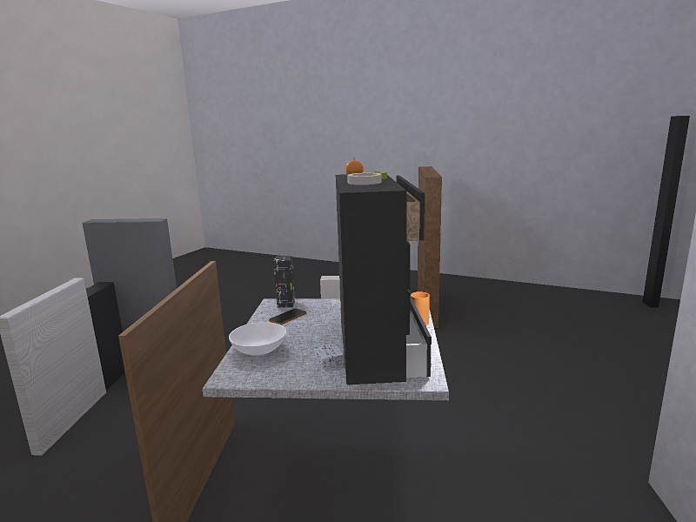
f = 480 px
Operator: What's the camera depth reading for the bowl at (257, 337) in feet? Format: JSON
Robot: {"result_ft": 5.5}
Operator: How far from the camera would you say the box at (329, 355) is in feet? Format: JSON
Robot: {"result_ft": 4.9}
Operator: Taking the point at (140, 364) as the reference, how far behind it is the point at (243, 327) in depth in feet? Format: JSON
Robot: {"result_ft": 0.8}
Operator: I need to know if the point at (356, 351) is closer than 6.7ft to the camera. Format: JSON
Robot: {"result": true}
Operator: depth from camera for the point at (453, 497)
Answer in feet. Format: JSON
Robot: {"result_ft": 6.0}
Operator: how far away is the point at (414, 197) from the camera in this shot
Answer in feet. Format: JSON
Robot: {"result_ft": 4.3}
Operator: Need to know the nearer one: the point at (542, 450) or the point at (326, 364). Format: JSON
Robot: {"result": "point at (326, 364)"}
Operator: How far is the box at (329, 355) away from the bowl at (257, 337) in feet? Format: JSON
Robot: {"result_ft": 1.0}
